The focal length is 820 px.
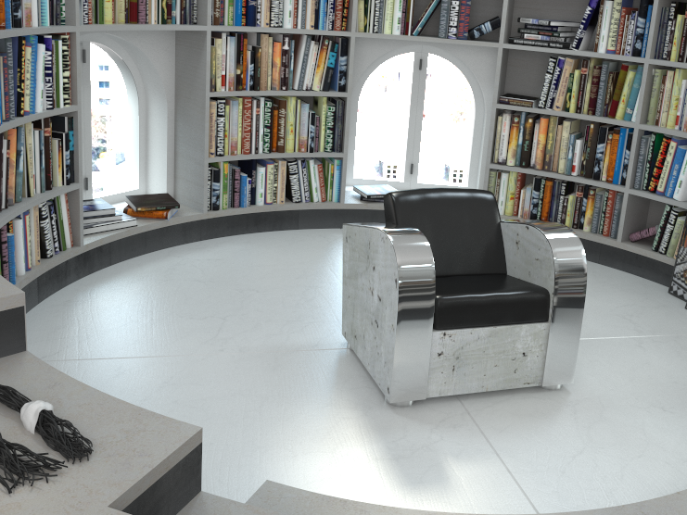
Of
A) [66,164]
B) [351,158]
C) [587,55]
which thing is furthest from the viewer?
[351,158]

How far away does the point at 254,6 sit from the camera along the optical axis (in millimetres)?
4845

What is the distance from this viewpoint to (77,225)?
13.9 ft

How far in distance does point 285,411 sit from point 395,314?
556 millimetres

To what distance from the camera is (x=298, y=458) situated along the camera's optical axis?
2854 mm

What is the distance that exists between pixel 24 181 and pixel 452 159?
28698mm

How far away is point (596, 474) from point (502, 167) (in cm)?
274

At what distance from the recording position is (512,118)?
515cm

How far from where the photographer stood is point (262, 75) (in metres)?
4.97

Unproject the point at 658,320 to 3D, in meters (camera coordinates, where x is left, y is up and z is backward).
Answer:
(-1.64, -0.33, -4.24)

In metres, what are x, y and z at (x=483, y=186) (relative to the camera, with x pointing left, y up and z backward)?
(-0.92, 0.46, -5.32)

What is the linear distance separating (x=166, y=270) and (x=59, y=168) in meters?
0.81

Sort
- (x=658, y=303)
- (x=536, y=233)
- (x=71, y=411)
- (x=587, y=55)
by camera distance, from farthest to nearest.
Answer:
(x=587, y=55), (x=658, y=303), (x=536, y=233), (x=71, y=411)

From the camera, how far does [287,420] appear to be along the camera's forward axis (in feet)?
10.1

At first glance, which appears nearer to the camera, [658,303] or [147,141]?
[658,303]

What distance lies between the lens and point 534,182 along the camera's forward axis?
17.2 ft

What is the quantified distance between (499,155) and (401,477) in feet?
9.66

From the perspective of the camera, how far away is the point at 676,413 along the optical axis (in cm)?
330

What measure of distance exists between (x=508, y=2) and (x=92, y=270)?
2.92 m

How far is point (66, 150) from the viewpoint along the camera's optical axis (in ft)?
13.3

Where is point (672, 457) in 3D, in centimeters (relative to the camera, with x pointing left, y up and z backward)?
(-119, -72, -299)

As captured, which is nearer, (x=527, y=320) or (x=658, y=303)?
(x=527, y=320)

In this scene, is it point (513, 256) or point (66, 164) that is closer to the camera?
point (513, 256)
